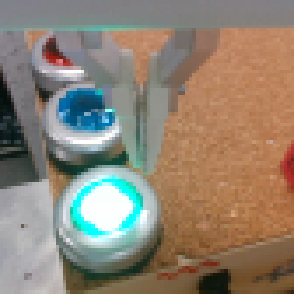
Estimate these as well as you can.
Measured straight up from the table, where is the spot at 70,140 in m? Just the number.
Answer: 0.039
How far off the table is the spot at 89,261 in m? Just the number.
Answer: 0.028
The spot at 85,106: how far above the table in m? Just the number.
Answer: 0.046
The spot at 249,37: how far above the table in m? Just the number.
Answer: 0.000
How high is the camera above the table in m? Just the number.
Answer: 0.249
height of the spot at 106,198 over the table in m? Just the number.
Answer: 0.042
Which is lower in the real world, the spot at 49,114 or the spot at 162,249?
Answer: spot at 162,249
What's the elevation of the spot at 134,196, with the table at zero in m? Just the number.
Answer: 0.041
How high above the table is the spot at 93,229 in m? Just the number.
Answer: 0.039
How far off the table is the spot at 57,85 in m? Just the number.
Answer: 0.025
